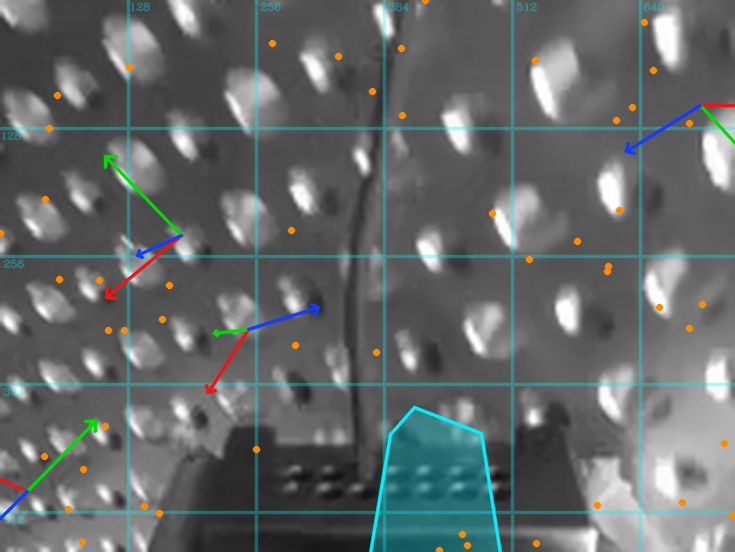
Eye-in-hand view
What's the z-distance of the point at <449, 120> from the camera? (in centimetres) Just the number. 13.0
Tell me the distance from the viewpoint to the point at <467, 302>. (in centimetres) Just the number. 14.5
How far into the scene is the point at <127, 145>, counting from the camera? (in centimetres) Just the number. 16.2
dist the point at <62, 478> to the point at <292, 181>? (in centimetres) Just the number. 11.4
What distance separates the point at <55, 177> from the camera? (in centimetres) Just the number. 17.4
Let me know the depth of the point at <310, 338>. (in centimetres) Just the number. 16.5
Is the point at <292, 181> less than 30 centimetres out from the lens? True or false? true
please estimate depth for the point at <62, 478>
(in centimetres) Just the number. 23.1
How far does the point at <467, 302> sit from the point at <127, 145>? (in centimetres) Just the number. 5.7
